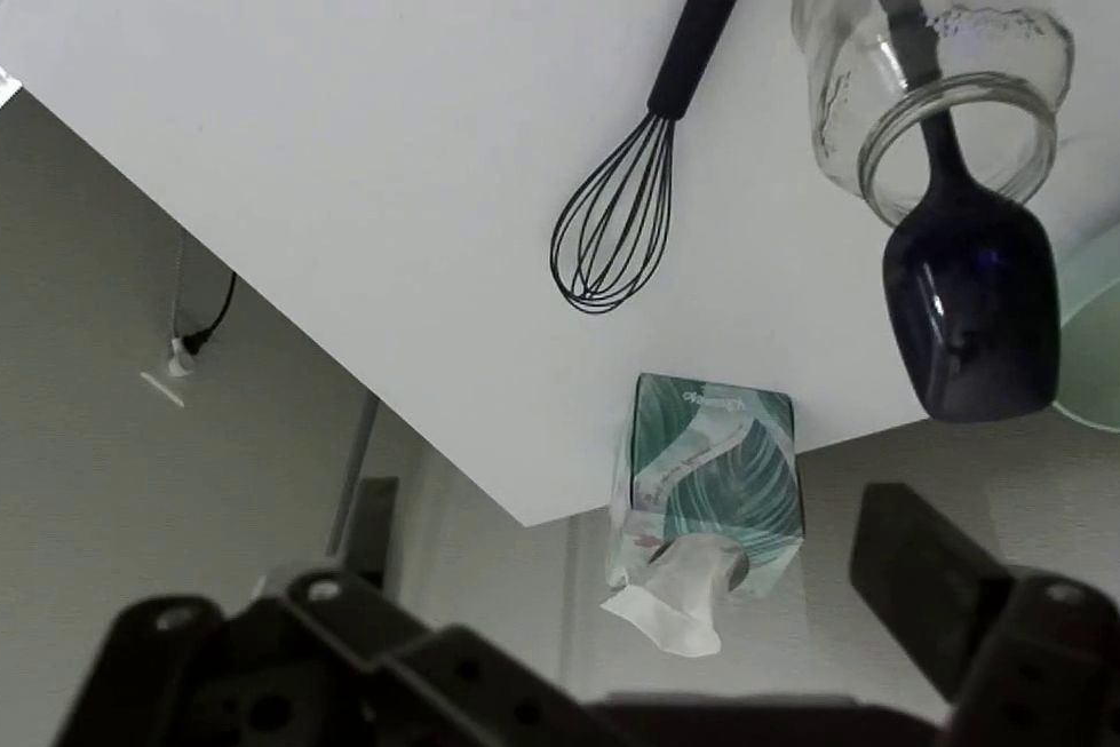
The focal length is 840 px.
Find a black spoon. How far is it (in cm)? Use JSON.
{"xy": [967, 253], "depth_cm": 28.7}
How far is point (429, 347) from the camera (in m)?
0.676
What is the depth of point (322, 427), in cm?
121.4
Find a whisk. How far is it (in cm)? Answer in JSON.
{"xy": [611, 230], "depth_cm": 55.9}
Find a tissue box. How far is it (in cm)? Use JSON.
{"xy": [708, 455], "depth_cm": 58.6}
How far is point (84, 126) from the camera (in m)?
0.559
